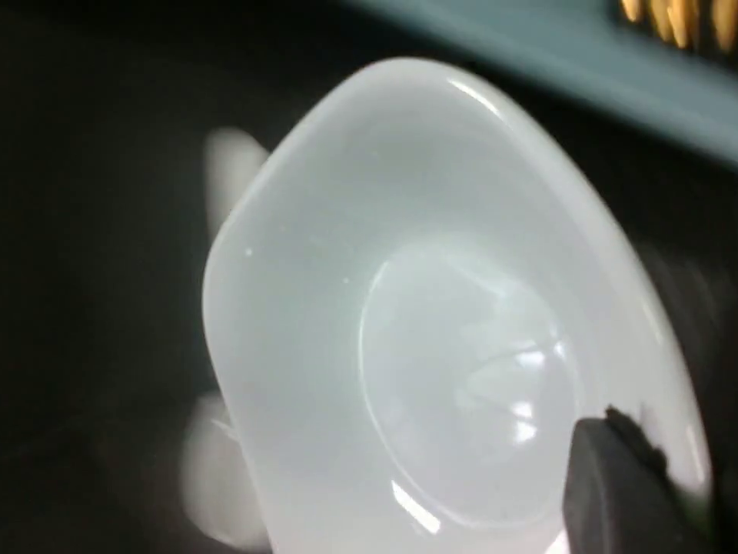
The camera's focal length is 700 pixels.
Find the distance between the spot at (85,455) and the spot at (280,123). Use metres. Answer in JSON. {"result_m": 0.160}
Find the distance between the spot at (212,449) and the spot at (146,144). Use metres. Answer in JSON. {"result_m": 0.127}
Find the distance between the spot at (99,410) and the spot at (166,107). Use metres. Answer in JSON. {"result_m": 0.128}
what depth is the spot at (85,455) at
Use metres. Answer in JSON. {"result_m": 0.295}
